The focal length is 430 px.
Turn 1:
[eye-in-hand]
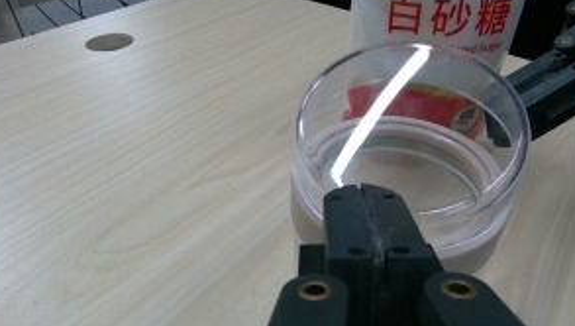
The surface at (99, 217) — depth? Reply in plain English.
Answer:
The surface at (99, 217) has a depth from the camera of 27.8 centimeters.
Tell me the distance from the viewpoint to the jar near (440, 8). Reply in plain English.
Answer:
The distance between the lens and the jar near (440, 8) is 23.9 centimeters.
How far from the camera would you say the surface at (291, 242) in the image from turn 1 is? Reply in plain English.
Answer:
The surface at (291, 242) in the image from turn 1 sits 25.5 centimeters from the camera.
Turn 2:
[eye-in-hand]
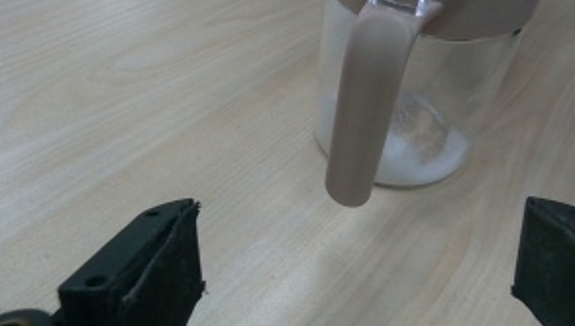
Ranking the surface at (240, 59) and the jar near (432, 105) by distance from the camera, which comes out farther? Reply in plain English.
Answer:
For the surface at (240, 59) versus the jar near (432, 105), the deeper object is the surface at (240, 59).
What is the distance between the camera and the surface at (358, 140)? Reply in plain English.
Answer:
The distance between the lens and the surface at (358, 140) is 13.7 centimeters.
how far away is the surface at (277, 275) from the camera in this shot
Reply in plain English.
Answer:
The picture puts the surface at (277, 275) at a depth of 16.3 centimeters.
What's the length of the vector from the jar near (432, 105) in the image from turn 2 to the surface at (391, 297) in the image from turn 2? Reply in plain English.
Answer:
The jar near (432, 105) in the image from turn 2 and the surface at (391, 297) in the image from turn 2 are 7.6 centimeters apart.
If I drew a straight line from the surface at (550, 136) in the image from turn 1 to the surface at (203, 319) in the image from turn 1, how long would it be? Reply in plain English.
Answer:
The vector from the surface at (550, 136) in the image from turn 1 to the surface at (203, 319) in the image from turn 1 has a length of 29.9 centimeters.
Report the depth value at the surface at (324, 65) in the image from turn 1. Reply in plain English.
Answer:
The estimated depth of the surface at (324, 65) in the image from turn 1 from the camera is 44.1 centimeters.
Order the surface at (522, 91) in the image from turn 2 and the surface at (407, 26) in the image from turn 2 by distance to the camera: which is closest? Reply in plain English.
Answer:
Out of the surface at (522, 91) in the image from turn 2 and the surface at (407, 26) in the image from turn 2, closest to the camera is the surface at (407, 26) in the image from turn 2.
